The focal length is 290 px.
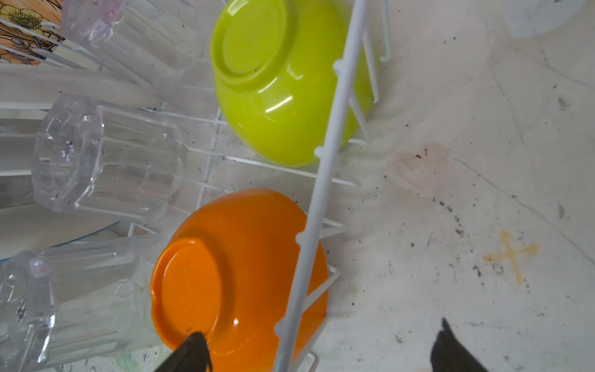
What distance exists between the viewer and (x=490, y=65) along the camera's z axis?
0.543 feet

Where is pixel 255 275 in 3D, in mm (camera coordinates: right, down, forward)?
(-21, 43, 150)

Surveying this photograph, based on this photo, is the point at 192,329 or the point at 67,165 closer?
the point at 192,329

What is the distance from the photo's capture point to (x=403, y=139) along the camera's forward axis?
18.7 centimetres

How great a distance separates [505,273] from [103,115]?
0.790ft

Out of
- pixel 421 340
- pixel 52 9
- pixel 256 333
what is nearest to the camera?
pixel 256 333

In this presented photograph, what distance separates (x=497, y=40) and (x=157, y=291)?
0.243 metres

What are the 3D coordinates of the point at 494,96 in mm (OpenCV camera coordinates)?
(118, -50, 162)

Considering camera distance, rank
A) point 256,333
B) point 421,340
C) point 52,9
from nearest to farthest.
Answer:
point 256,333 < point 421,340 < point 52,9

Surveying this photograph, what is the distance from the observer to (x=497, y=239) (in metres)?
0.153

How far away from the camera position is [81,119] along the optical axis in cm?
18.1

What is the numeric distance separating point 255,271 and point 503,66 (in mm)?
180

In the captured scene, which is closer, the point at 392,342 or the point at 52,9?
the point at 392,342

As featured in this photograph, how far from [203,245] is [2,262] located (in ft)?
0.501

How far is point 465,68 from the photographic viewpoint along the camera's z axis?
0.173 meters

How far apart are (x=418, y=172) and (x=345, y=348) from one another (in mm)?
118

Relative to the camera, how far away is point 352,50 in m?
0.083

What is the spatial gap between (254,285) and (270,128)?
0.257 ft

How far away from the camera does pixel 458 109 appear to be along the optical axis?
172mm

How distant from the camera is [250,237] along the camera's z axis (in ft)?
0.519

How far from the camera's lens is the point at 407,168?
18.4cm

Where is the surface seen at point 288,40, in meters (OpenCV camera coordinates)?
(-0.004, -0.068, 0.144)
